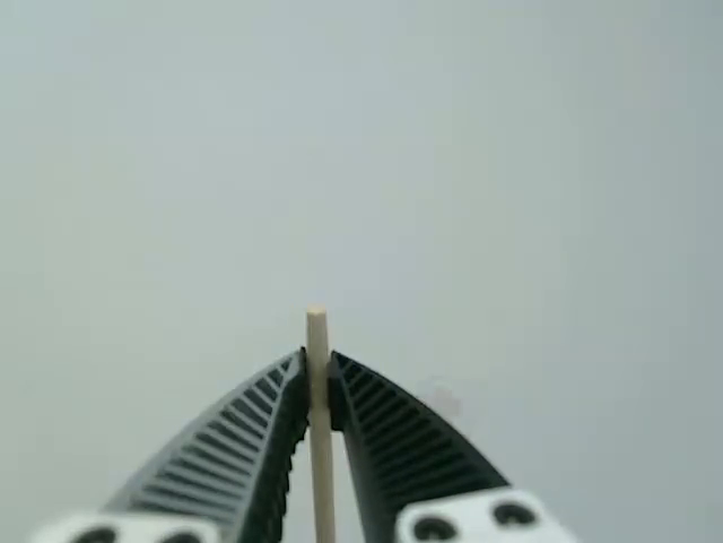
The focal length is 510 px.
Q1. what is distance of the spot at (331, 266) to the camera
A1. 43.6 centimeters

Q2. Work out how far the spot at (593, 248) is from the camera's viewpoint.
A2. 49.0 centimeters

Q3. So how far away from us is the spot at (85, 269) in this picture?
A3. 39.5 centimeters

